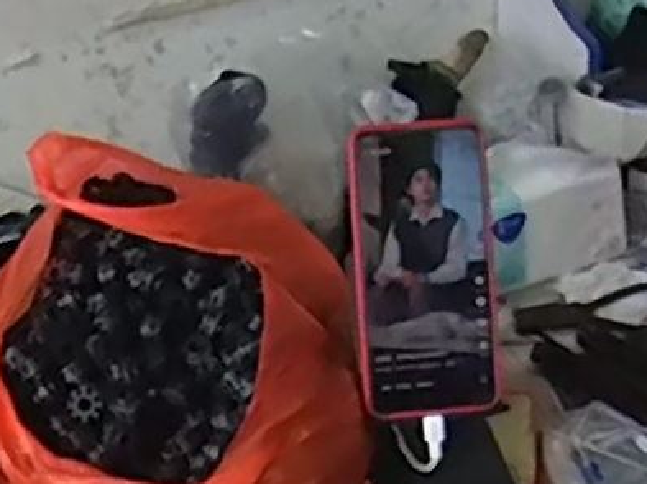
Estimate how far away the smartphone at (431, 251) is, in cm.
58.6
